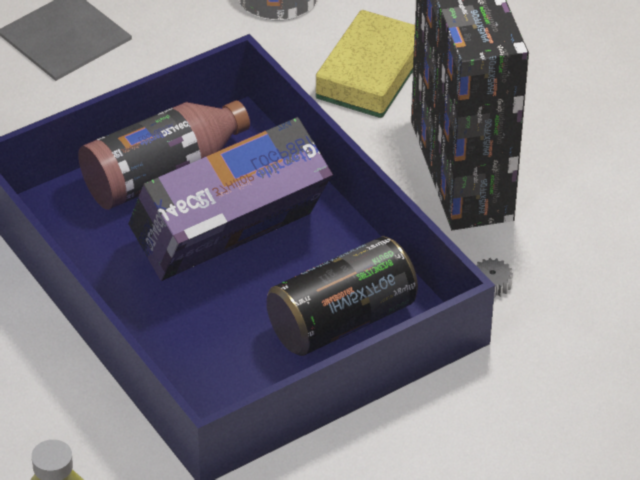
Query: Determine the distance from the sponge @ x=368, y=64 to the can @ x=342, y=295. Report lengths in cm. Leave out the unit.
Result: 34
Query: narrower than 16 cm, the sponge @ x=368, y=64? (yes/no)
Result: Yes
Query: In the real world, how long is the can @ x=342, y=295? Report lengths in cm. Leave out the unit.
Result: 13
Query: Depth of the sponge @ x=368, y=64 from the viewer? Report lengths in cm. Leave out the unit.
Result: 241
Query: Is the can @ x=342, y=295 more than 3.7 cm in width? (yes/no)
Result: Yes
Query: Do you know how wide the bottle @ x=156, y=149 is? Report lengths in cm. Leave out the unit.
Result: 6
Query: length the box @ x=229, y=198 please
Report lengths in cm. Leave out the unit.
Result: 18
